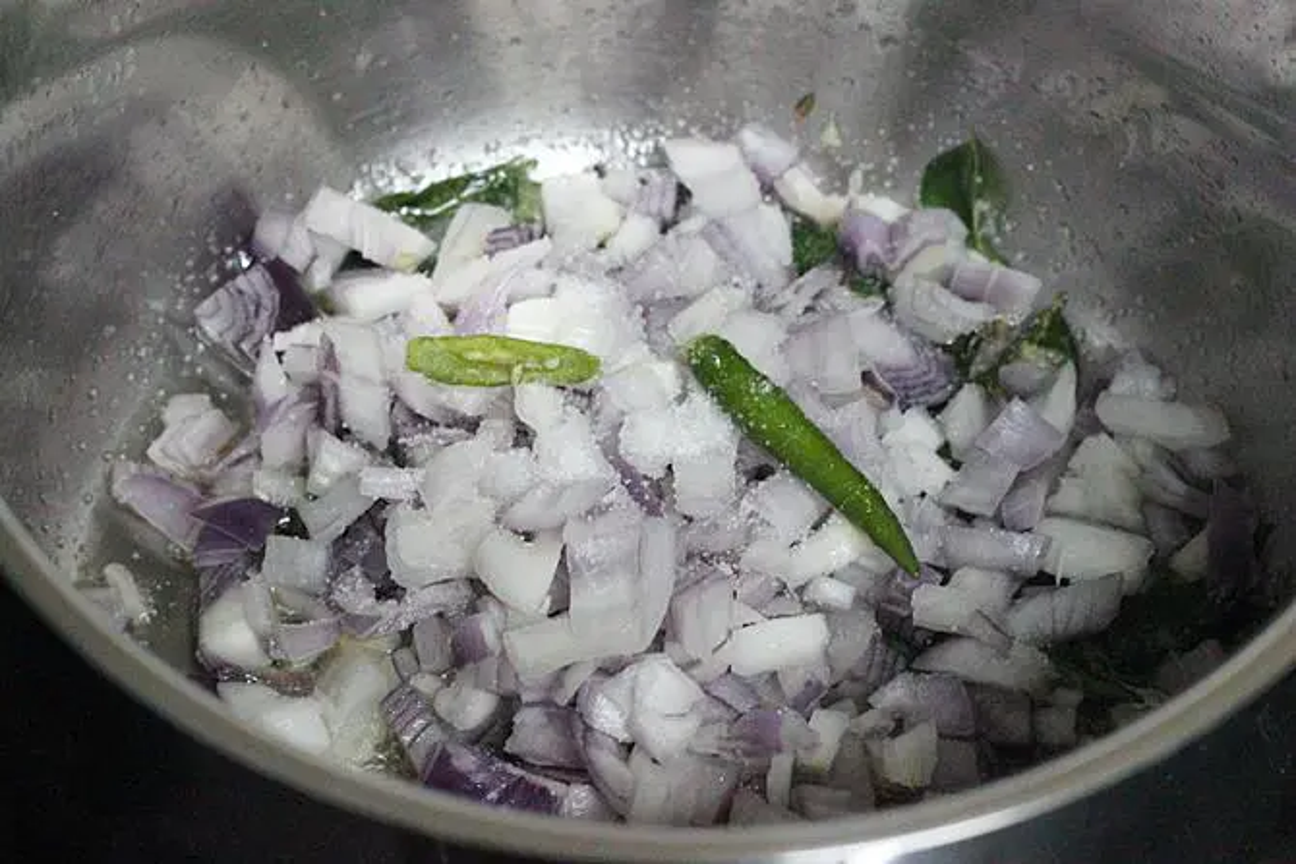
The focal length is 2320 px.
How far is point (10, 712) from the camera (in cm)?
28.2
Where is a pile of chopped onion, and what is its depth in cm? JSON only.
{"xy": [658, 505], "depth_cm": 33.1}
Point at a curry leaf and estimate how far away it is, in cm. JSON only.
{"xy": [469, 190], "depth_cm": 38.1}
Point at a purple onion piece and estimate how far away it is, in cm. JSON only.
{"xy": [492, 779], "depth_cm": 31.1}
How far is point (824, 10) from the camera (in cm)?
37.4
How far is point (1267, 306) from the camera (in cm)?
35.0
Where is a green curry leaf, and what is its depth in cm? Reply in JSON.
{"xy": [968, 192], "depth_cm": 37.8}
